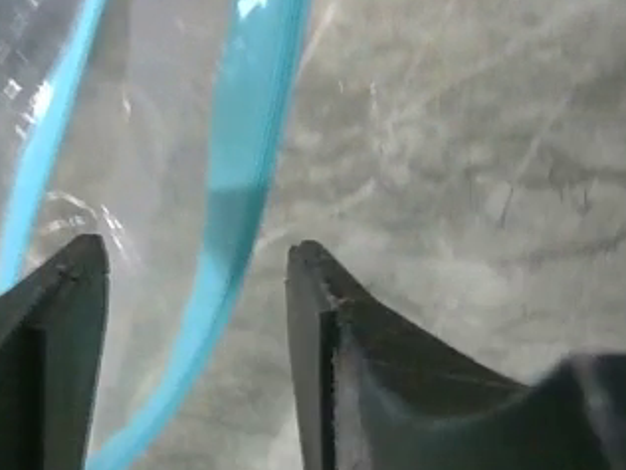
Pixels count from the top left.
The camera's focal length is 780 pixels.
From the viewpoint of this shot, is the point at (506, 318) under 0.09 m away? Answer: No
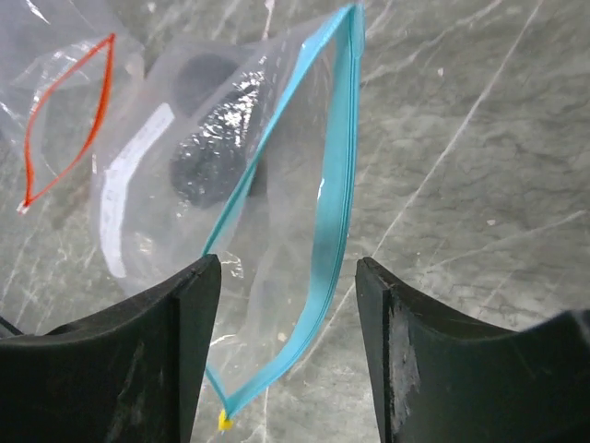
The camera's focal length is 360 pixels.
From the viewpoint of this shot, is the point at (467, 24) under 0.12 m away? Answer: No
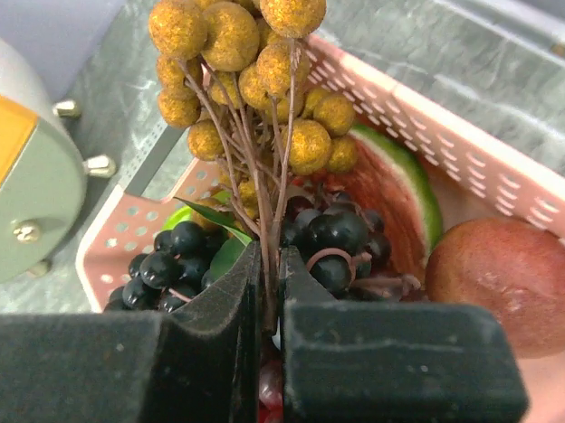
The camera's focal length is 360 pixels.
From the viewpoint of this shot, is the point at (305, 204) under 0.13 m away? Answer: No
